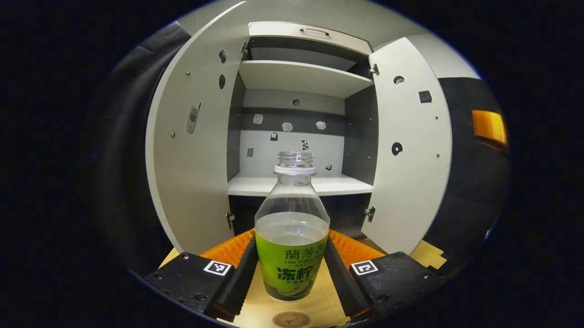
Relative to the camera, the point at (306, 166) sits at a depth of 0.109 m.
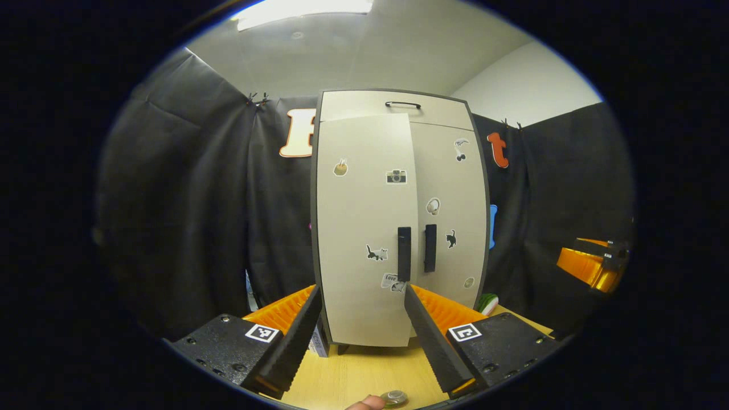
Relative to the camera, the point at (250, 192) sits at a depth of 0.718 m.
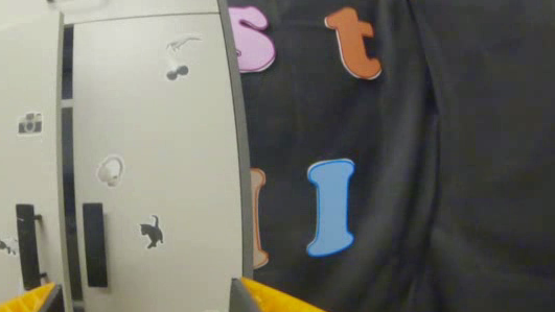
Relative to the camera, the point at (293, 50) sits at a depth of 0.971 m.
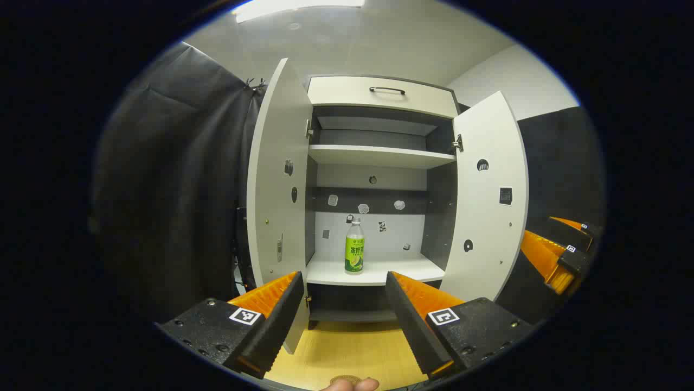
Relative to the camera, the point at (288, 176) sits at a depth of 0.324 m.
